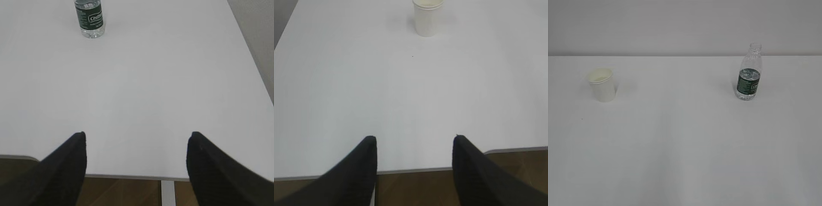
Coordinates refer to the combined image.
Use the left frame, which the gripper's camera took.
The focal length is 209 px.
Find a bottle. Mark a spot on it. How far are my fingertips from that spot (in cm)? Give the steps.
Where the fingertips would meet: at (135, 139), depth ≈ 12.1 cm
Bottle: at (90, 18), depth ≈ 49.0 cm
Forward = object depth - fingertip depth = 49.0 - 12.1 = 36.9 cm
Right of the fingertips ≈ -11.0 cm
Down from the fingertips ≈ -20.3 cm
Straight-line distance = √(forward² + right² + down²) = √(36.9² + (-11.0)² + (-20.3)²) = 43.5 cm
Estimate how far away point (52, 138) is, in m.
0.360
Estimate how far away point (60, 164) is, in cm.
8.2
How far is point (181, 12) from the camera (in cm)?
61.9
